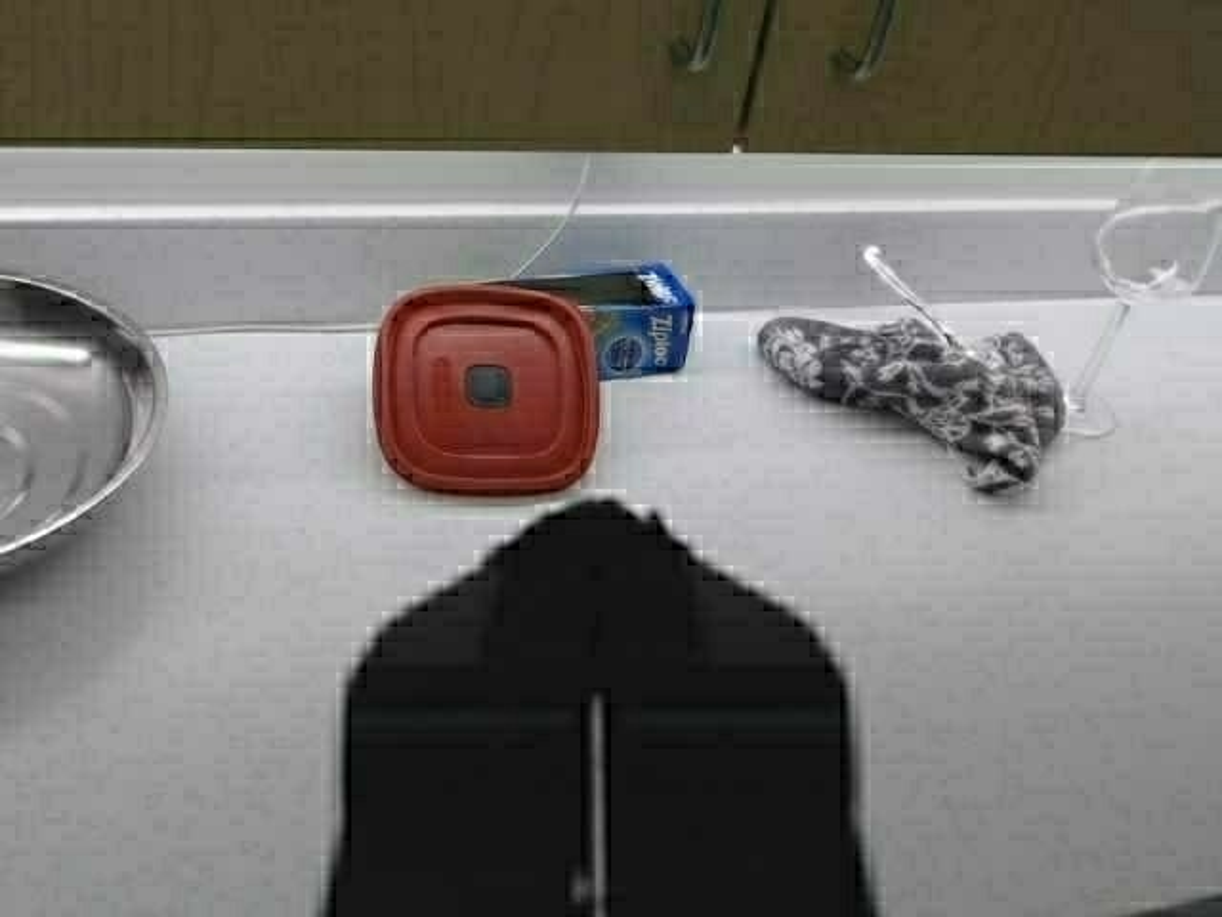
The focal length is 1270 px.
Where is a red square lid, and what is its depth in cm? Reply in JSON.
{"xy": [485, 371], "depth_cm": 79.4}
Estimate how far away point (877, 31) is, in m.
0.51
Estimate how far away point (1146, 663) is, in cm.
73.7
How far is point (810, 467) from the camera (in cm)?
83.2
